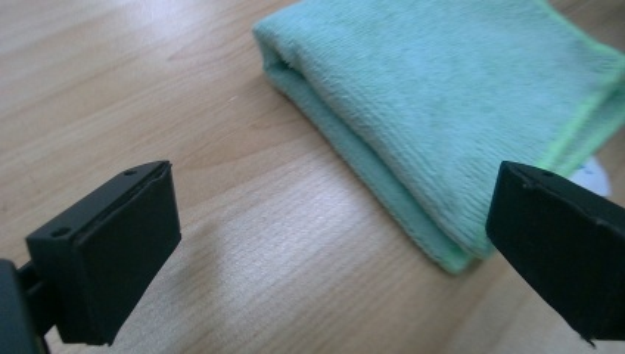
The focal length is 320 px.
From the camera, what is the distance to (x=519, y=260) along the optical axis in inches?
3.00

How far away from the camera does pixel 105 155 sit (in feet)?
0.409

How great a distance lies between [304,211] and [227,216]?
0.028m

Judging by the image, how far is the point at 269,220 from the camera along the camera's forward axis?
0.117 m

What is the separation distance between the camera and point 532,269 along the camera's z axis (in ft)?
0.237

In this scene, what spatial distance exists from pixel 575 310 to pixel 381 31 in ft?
0.349

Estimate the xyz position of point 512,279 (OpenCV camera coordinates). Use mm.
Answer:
(70, 36, 112)

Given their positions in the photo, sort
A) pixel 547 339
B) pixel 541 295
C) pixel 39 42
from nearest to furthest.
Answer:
1. pixel 541 295
2. pixel 547 339
3. pixel 39 42

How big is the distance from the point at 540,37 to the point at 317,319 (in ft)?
0.491

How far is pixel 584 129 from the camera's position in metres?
0.124

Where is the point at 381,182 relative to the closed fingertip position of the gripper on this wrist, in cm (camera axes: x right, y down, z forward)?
(1.5, 0.0, 0.6)

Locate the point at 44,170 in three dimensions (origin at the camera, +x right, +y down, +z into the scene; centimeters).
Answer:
(-10.2, -0.3, 12.1)

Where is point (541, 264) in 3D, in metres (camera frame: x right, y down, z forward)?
(0.050, 0.019, 0.070)

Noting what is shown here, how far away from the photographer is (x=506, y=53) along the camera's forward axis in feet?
0.427

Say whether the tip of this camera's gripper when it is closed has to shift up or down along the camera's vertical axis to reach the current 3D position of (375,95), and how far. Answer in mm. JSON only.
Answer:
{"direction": "up", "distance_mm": 30}

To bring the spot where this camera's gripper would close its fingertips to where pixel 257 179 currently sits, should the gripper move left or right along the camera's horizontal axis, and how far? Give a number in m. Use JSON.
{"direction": "left", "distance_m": 0.031}

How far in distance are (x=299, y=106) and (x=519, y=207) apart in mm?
87

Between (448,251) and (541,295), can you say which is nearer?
(541,295)

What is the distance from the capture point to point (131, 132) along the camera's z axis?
0.130 meters

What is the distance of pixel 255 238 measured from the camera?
0.114 meters

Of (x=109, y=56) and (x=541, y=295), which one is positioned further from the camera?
(x=109, y=56)

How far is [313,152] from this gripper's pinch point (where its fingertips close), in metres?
0.024

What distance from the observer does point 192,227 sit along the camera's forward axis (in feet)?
0.375

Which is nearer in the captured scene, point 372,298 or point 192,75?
point 372,298

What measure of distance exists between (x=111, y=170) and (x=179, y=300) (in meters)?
0.058

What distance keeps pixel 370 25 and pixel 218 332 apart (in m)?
0.123

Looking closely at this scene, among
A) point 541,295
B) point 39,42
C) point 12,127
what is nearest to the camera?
point 541,295
